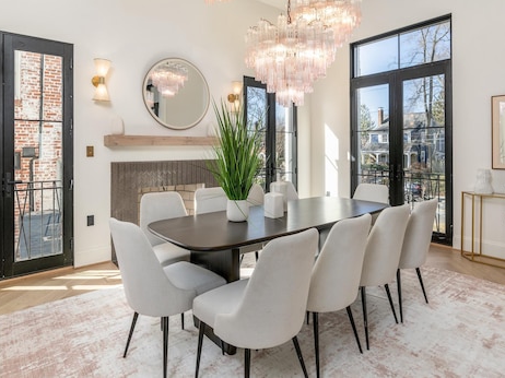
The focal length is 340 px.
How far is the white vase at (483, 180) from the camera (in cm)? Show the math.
Opposite edges: (483, 169), (483, 193)
Real size ~ 28.2 cm
Size in the image = 193 - 169 = 24 px
Distance = focal length * real size / size in the image = 340 * 28.2 / 24 = 399.5 cm
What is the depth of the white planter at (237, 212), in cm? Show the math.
Opposite edges: (226, 211), (249, 211)
Real size ~ 17.1 cm
Size in the image = 249 - 226 = 23 px
Distance = focal length * real size / size in the image = 340 * 17.1 / 23 = 252.8 cm
